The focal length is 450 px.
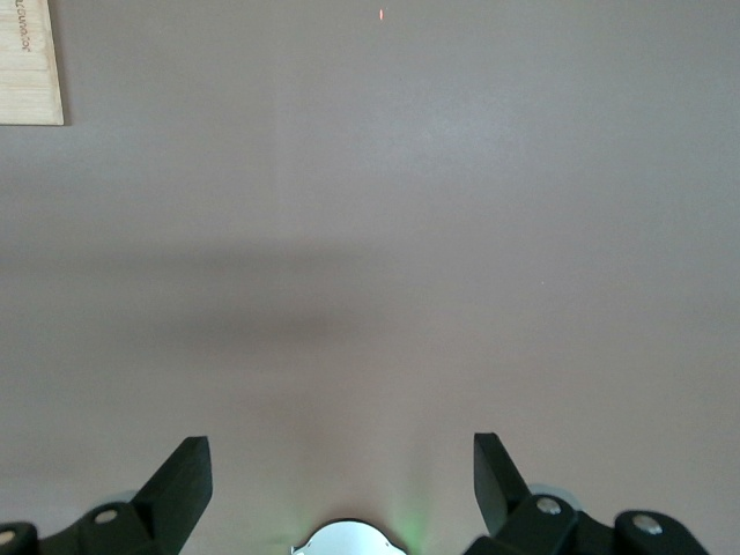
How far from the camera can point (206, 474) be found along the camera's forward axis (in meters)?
0.148

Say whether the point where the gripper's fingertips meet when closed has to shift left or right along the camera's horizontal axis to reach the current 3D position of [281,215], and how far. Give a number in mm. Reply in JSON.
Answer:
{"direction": "left", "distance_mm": 115}

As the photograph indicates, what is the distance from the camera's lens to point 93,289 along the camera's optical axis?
63.9cm

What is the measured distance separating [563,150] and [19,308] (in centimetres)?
80.0

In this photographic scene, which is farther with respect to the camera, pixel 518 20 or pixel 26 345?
pixel 26 345

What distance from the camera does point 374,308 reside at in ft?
2.109

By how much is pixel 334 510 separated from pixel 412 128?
595 mm

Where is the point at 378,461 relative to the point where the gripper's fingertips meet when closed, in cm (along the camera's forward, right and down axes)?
(53.2, 2.0, 22.5)

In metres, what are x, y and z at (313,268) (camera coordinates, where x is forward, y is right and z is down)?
(0.631, -0.083, -0.015)

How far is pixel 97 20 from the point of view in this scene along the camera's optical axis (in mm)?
564

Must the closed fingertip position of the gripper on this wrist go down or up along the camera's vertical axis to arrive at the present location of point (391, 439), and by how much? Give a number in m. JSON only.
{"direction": "down", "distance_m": 0.188}

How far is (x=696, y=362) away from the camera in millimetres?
657

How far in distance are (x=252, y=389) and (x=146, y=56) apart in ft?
1.566

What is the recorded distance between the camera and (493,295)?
0.638 m

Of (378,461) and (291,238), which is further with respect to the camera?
(378,461)

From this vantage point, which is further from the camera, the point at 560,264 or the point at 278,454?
the point at 278,454

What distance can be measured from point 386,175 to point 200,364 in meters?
0.388

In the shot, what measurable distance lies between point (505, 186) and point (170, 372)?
55.4 cm

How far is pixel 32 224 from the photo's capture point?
2.031 ft

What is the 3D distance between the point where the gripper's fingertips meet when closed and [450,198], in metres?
0.490

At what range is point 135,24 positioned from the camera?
564mm

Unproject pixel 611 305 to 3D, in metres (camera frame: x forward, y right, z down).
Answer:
(0.640, 0.342, 0.038)

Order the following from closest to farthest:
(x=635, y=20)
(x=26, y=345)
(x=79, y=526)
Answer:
1. (x=79, y=526)
2. (x=635, y=20)
3. (x=26, y=345)

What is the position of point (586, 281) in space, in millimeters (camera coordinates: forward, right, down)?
(632, 304, 3)

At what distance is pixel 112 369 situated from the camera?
0.665 m

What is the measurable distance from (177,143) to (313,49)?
0.720 feet

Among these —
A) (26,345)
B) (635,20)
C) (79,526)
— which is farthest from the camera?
(26,345)
